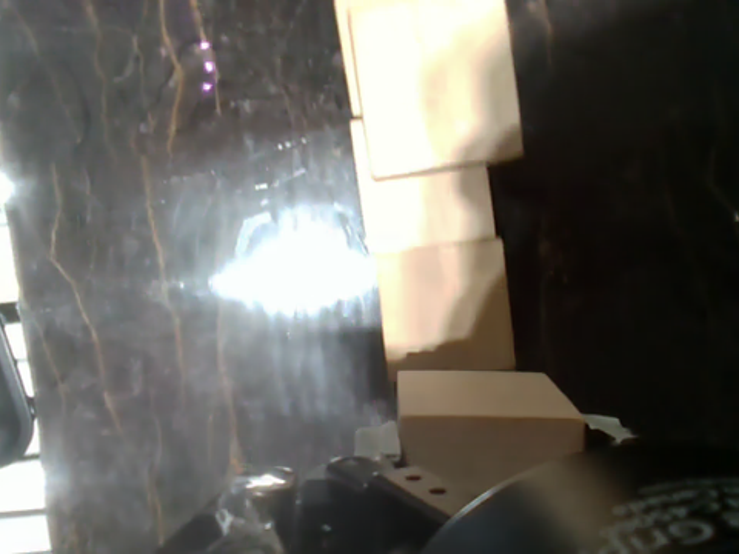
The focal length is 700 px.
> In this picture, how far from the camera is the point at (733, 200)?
About 30.8 centimetres.
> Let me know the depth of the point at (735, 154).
About 30.7 centimetres.
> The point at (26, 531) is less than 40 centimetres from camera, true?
Yes.
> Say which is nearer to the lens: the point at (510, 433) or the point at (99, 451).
The point at (510, 433).
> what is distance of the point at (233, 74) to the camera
About 30.9 centimetres.
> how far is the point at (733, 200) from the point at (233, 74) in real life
About 22.7 centimetres.
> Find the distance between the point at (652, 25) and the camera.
About 30.5 centimetres.
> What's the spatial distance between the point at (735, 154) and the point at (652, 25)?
About 6.7 centimetres.
